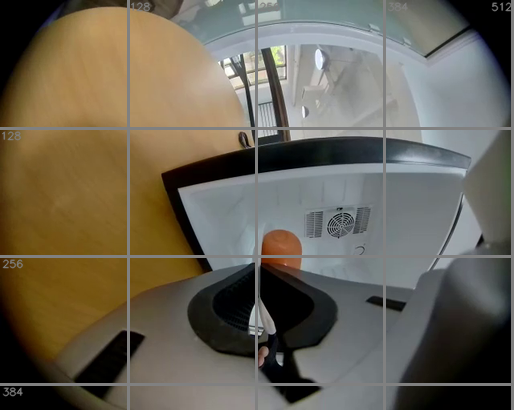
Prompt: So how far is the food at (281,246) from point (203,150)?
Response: approximately 24 cm

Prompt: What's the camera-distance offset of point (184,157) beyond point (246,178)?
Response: approximately 8 cm

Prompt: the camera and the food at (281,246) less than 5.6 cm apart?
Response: no

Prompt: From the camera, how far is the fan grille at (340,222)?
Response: approximately 31 cm

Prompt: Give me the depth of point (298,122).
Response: approximately 345 cm

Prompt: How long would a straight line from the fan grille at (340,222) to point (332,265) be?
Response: approximately 18 cm

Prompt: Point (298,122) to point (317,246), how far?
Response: approximately 436 cm

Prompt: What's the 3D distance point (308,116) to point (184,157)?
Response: approximately 460 cm

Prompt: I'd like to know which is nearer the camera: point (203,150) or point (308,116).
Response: point (203,150)

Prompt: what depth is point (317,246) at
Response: approximately 35 cm

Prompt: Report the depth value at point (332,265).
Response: approximately 37 cm

